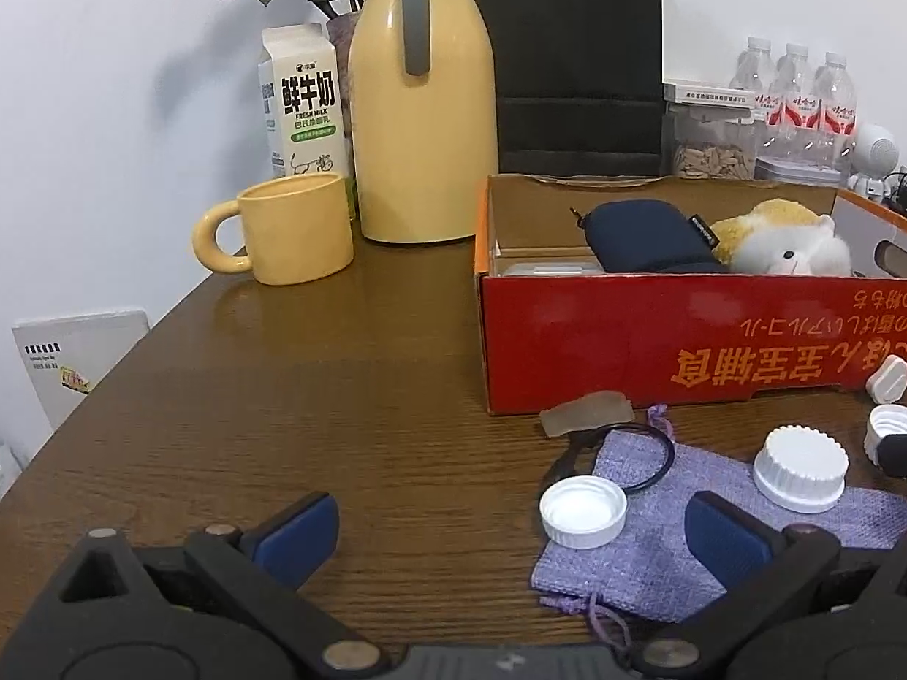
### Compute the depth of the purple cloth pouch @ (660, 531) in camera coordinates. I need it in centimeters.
17.9

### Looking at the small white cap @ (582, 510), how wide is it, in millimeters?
30

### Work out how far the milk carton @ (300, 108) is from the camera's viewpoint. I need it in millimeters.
494

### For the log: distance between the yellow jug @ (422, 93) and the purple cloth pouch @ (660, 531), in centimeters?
39.5

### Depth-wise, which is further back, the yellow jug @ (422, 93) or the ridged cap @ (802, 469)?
yellow jug

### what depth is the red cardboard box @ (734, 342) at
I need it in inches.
9.3

